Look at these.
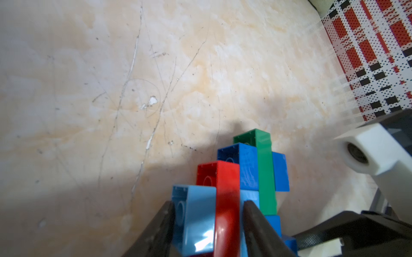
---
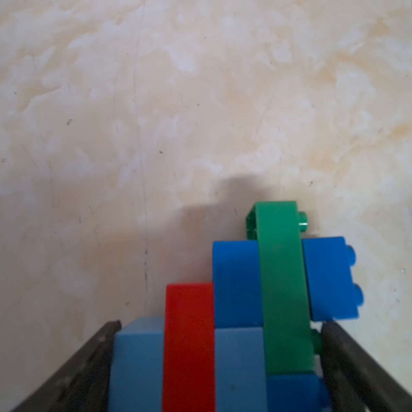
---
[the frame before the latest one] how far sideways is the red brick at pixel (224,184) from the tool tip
0.4 inches right
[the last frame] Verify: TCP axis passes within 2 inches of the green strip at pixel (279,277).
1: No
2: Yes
2
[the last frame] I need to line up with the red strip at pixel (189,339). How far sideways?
0.4 inches left
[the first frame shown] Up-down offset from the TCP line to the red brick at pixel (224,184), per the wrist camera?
0.6 inches up
